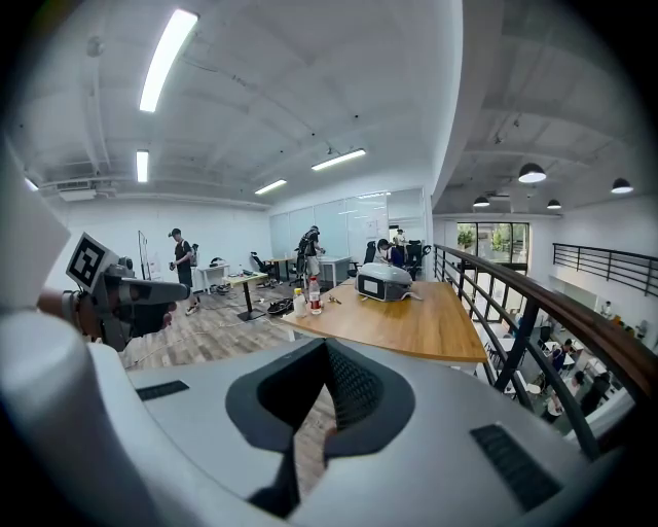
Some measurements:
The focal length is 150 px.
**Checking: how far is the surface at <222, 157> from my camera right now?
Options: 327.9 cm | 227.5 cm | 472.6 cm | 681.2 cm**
327.9 cm

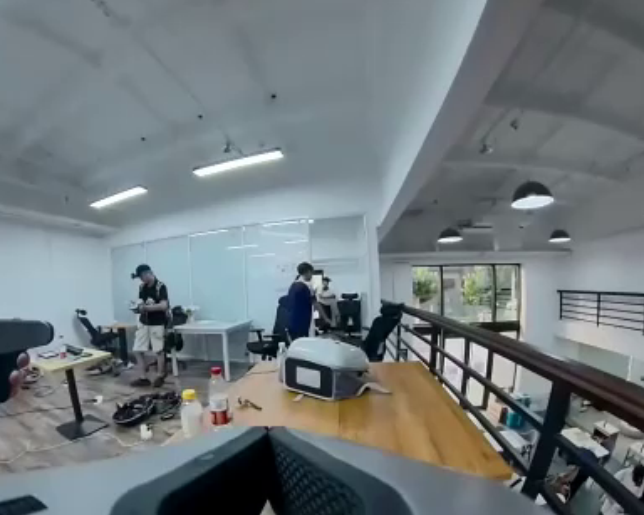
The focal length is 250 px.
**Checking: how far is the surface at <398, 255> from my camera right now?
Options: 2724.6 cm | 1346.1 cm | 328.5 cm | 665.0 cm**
665.0 cm

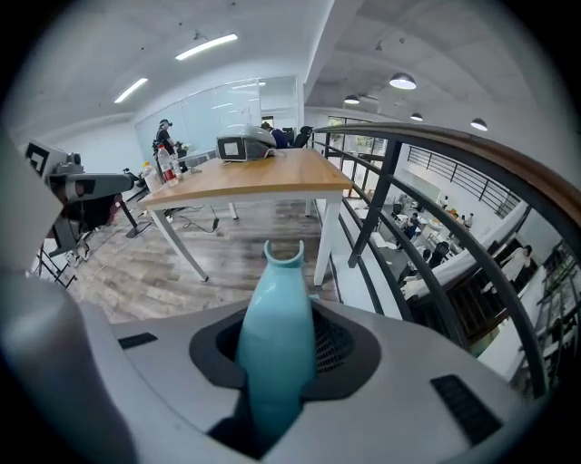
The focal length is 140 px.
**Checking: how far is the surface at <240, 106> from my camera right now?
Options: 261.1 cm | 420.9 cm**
261.1 cm

